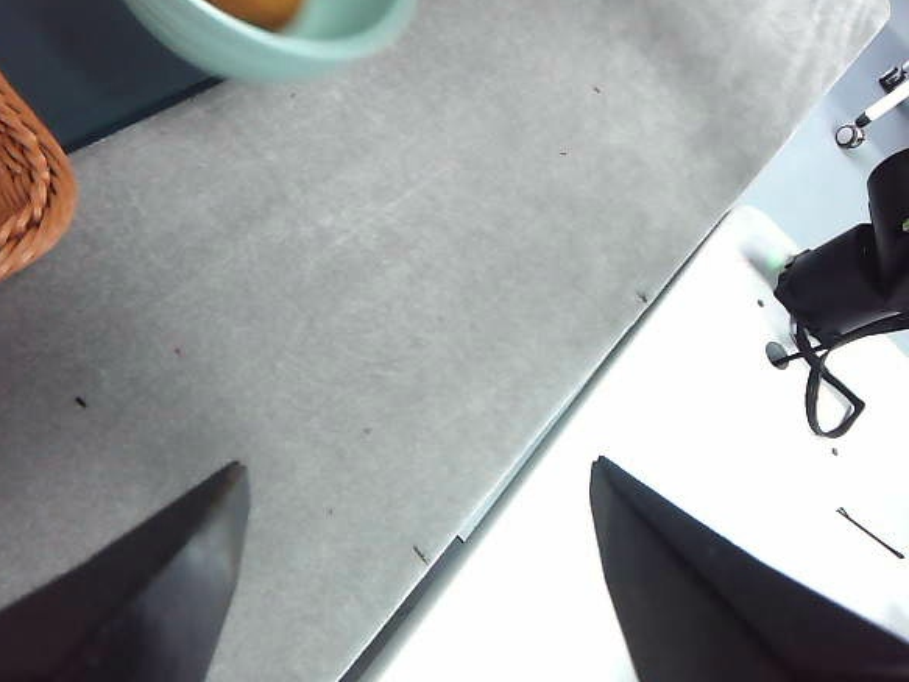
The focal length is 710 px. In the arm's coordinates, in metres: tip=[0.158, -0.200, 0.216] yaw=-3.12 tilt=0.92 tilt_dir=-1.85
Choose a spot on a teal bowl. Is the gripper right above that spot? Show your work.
Teal bowl: at (359, 2)
Going straight down, the gripper lands at: (245, 606)
Error right in the image ≈ 0.015 m
Error up in the image ≈ 0.292 m
Image right, in the arm's axes = (cos(yaw), sin(yaw)) = (cos(-3.12), sin(-3.12)) = (-1.000, -0.022)
Image up, in the arm's axes = (-sin(yaw), cos(yaw)) = (0.022, -1.000)
Move = error right * image right + error up * image up = 0.015 * (-1.000, -0.022) + 0.292 * (0.022, -1.000) = (-0.009, -0.292) m
Goal = tip + move = (0.158, -0.200) + (-0.009, -0.292) = (0.149, -0.492) m
Length of the move = sqrt((-0.009)^2 + (-0.292)^2) = 0.292 m
Lined up (within 0.02 m)? 0.292 >= 0.02, so no
